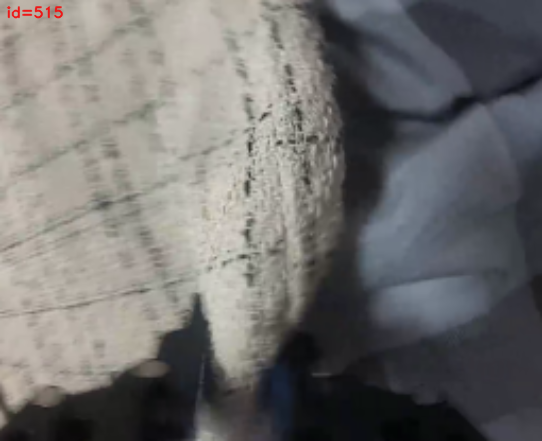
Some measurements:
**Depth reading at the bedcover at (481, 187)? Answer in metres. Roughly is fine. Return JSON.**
{"value_m": 0.10}

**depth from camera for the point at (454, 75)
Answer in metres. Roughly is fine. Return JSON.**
{"value_m": 0.10}

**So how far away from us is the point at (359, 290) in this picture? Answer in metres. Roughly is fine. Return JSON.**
{"value_m": 0.12}

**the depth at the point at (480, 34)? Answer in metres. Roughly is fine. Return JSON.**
{"value_m": 0.09}

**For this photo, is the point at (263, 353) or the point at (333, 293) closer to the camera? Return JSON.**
{"value": "point at (263, 353)"}

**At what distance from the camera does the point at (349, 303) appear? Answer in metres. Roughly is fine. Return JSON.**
{"value_m": 0.12}

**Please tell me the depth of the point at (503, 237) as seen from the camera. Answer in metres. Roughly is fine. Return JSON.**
{"value_m": 0.10}

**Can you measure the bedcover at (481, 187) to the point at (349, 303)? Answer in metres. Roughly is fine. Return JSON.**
{"value_m": 0.06}

